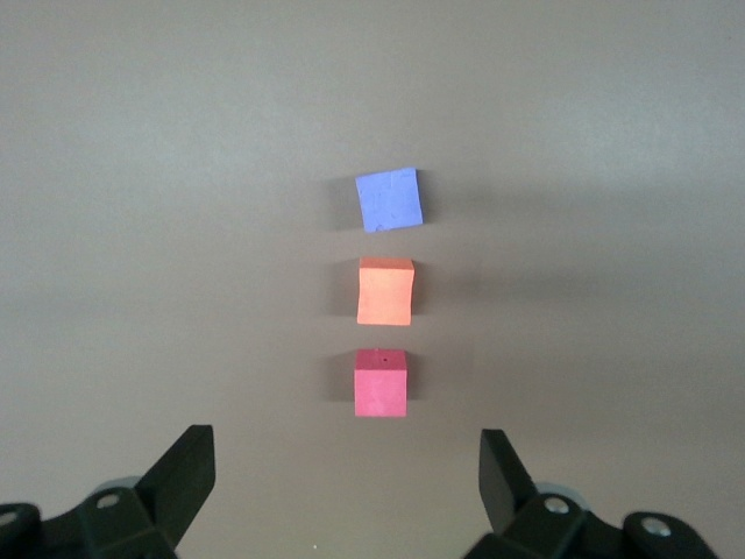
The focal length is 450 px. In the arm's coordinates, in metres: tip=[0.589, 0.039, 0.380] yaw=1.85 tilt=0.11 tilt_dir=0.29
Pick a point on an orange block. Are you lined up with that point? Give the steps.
Orange block: pixel (387, 278)
Where the gripper would land: (366, 280)
Offset right in the image: about 0.022 m
Offset up in the image: about 0.001 m
Image right, in the arm's axes = (cos(yaw), sin(yaw)) = (cos(1.85), sin(1.85)) = (-0.276, 0.961)
Image up, in the arm's axes = (-sin(yaw), cos(yaw)) = (-0.961, -0.276)
Move = offset right * image right + offset up * image up = 0.022 * (-0.276, 0.961) + 0.001 * (-0.961, -0.276) = (-0.007, 0.021) m
Goal = tip + move = (0.589, 0.039) + (-0.007, 0.021) = (0.582, 0.060) m
Distance to move = sqrt((-0.007)^2 + 0.021^2) = 0.022 m
Lined up (within 0.02 m)? 0.022 >= 0.02, so no
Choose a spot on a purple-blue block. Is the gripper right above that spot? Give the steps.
Purple-blue block: pixel (389, 195)
Where the gripper would land: (366, 280)
Offset right in the image: about 0.025 m
Offset up in the image: about 0.091 m
Image right, in the arm's axes = (cos(yaw), sin(yaw)) = (cos(1.85), sin(1.85)) = (-0.276, 0.961)
Image up, in the arm's axes = (-sin(yaw), cos(yaw)) = (-0.961, -0.276)
Move = offset right * image right + offset up * image up = 0.025 * (-0.276, 0.961) + 0.091 * (-0.961, -0.276) = (-0.094, -0.001) m
Goal = tip + move = (0.589, 0.039) + (-0.094, -0.001) = (0.495, 0.038) m
Distance to move = sqrt((-0.094)^2 + (-0.001)^2) = 0.094 m
Lined up (within 0.02 m)? 0.094 >= 0.02, so no
